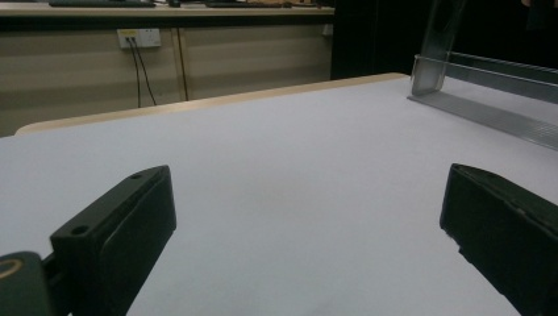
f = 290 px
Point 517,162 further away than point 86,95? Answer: Nope
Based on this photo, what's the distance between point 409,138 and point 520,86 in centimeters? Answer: 15.2 cm
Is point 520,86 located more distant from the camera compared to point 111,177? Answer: Yep
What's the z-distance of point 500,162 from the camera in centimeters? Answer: 31.9 cm
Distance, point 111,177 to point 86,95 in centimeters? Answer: 124.7 cm
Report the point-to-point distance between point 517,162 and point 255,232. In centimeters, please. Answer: 31.0 cm
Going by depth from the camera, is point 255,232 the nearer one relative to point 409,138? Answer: Yep
